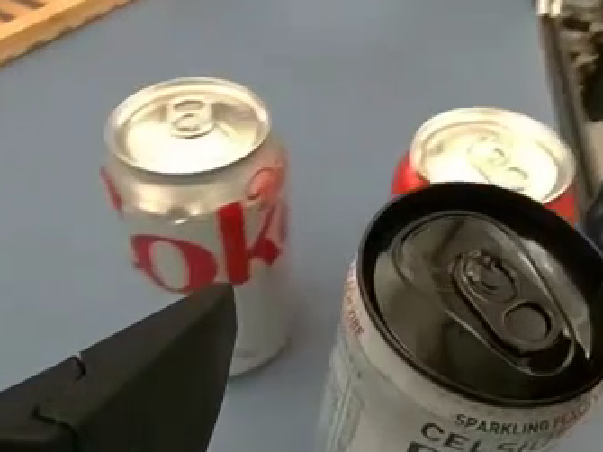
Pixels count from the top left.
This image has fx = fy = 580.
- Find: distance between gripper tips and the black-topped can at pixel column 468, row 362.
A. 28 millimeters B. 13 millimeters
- B. 13 millimeters
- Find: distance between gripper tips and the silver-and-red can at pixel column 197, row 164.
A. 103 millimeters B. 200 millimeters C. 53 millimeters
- A. 103 millimeters
